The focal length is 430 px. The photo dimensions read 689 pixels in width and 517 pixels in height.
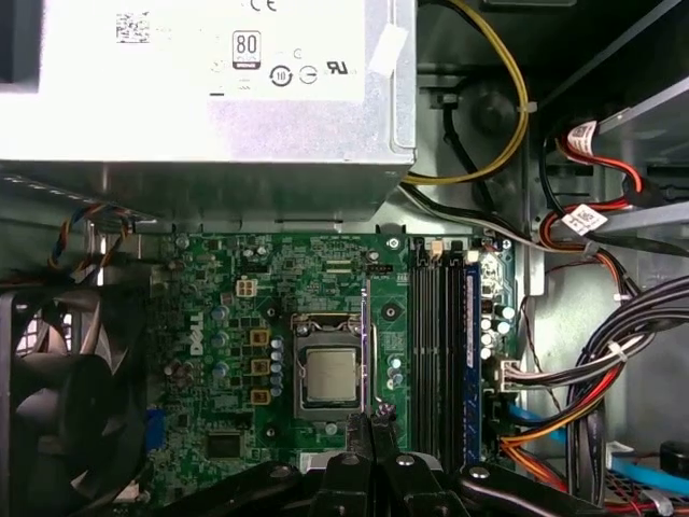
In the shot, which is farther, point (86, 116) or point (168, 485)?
point (168, 485)

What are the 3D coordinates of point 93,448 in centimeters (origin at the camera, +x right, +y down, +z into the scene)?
(-10.4, 7.7, 17.5)

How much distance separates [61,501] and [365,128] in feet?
0.570

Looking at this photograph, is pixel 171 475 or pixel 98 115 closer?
pixel 98 115

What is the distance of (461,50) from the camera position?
25.1 centimetres

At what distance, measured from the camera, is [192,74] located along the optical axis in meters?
0.127

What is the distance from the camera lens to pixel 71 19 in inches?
4.94

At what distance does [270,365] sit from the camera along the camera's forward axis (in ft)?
0.869

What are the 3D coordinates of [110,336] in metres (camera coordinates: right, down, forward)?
(-0.106, 0.033, 0.193)

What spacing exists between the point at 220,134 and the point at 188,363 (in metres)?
0.181

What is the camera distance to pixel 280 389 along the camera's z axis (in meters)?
0.259

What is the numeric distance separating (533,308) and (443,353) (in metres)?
0.073

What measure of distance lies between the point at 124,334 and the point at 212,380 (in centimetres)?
7.9

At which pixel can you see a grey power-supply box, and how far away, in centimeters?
(204, 97), 12.7 centimeters

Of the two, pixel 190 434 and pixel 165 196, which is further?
pixel 190 434

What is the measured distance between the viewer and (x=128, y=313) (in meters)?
0.202

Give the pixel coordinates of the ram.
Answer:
(365, 322)

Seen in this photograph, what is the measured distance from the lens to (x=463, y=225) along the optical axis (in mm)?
280

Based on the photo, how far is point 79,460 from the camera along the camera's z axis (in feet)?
0.552
